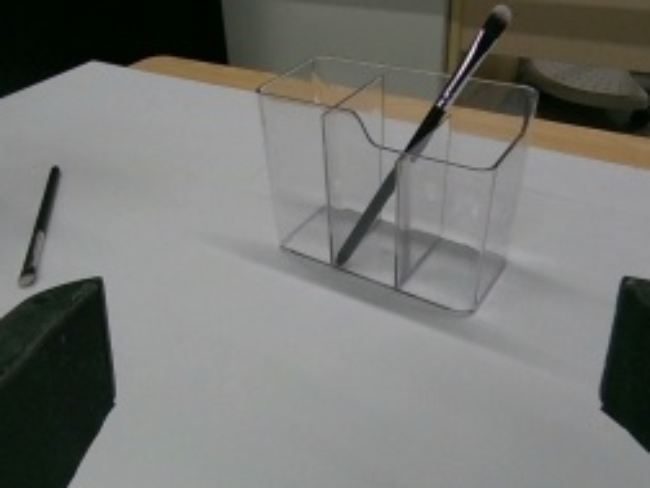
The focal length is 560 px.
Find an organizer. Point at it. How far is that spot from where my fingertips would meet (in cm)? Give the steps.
Where the fingertips would meet: pixel (349, 298), depth ≈ 11.2 cm
Organizer: pixel (346, 107), depth ≈ 28.5 cm
Forward = object depth − fingertip depth = 28.5 − 11.2 = 17.3 cm
Right of the fingertips ≈ 1.2 cm
Down from the fingertips ≈ -8.7 cm
Straight-line distance = √(forward² + right² + down²) = √(17.3² + 1.2² + (-8.7)²) = 19.4 cm
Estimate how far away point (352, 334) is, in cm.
28.5
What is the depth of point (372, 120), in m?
0.311
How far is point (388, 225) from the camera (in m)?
0.283
